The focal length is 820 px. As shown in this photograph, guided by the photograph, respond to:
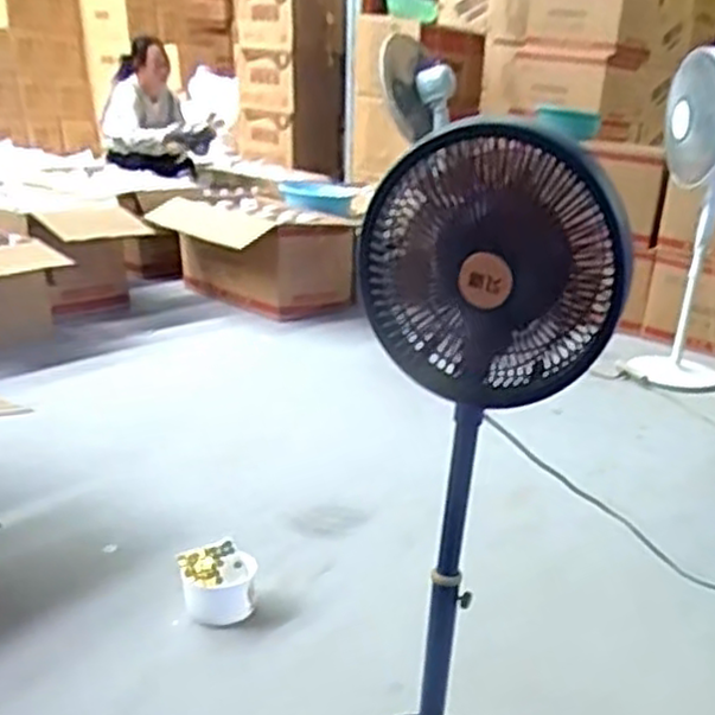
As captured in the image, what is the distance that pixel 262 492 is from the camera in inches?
88.67

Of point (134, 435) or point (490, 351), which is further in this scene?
point (134, 435)

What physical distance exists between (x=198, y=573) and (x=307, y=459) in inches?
37.25

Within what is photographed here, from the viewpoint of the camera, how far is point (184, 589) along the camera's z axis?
1.636m

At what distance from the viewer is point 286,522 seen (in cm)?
216.1

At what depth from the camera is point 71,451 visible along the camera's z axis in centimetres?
202.7

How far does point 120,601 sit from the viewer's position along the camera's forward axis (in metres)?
1.590

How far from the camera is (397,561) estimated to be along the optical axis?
1.938 metres

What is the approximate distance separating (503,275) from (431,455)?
6.697ft

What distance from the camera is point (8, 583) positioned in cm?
157.0

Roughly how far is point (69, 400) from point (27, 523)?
0.591m

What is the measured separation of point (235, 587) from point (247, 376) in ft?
4.455

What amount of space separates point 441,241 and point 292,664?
1034 millimetres

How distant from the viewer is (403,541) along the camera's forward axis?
2.001 metres

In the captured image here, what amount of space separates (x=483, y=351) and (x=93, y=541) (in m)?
1.139

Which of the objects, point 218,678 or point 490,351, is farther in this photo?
point 218,678

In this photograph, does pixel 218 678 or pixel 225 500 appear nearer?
pixel 218 678

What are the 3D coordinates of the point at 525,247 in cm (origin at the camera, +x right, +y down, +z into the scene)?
(17.7, -11.0, 88.3)

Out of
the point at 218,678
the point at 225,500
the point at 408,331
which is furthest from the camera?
the point at 225,500

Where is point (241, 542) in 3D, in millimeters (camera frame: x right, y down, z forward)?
(-274, 438, 1946)

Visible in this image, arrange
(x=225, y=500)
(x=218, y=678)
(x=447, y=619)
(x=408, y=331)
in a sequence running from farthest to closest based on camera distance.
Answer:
(x=225, y=500)
(x=218, y=678)
(x=447, y=619)
(x=408, y=331)

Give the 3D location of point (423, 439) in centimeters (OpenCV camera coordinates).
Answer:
(23.6, 29.2, 291.5)

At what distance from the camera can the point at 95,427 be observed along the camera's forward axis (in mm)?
2204
